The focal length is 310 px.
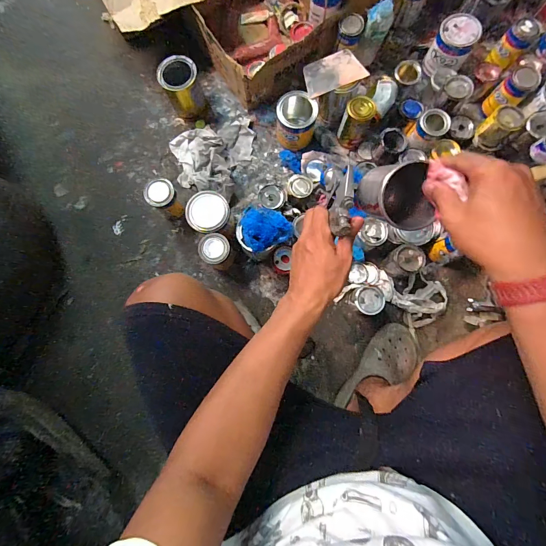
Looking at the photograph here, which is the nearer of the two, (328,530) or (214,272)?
(328,530)

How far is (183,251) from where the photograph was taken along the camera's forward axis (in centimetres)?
88.3

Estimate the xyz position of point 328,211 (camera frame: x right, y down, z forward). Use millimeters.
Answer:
(79, -91, 446)

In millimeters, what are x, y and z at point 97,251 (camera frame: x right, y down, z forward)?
(-500, -65, 870)

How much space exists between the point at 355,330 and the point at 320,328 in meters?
0.091

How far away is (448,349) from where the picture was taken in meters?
0.537

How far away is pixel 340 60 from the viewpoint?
77.3 cm

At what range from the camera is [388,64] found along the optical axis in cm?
91.6

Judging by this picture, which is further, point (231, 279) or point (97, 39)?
point (97, 39)

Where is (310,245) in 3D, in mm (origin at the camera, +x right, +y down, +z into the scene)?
(51, -39, 426)

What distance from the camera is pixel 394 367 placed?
0.770 meters

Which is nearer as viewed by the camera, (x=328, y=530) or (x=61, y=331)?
(x=328, y=530)

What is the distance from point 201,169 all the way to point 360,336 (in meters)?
0.641

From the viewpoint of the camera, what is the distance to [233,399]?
0.351 m

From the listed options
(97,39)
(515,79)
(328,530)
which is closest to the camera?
(328,530)

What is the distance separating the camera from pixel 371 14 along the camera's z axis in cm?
73.7

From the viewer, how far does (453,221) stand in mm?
312

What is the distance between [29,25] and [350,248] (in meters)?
1.448

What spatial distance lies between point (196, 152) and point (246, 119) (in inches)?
7.31

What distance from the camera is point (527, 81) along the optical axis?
0.763 meters

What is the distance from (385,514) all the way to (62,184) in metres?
1.058

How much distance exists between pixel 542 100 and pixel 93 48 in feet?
4.544

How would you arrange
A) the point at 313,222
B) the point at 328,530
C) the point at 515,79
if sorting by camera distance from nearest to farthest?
the point at 328,530 → the point at 313,222 → the point at 515,79
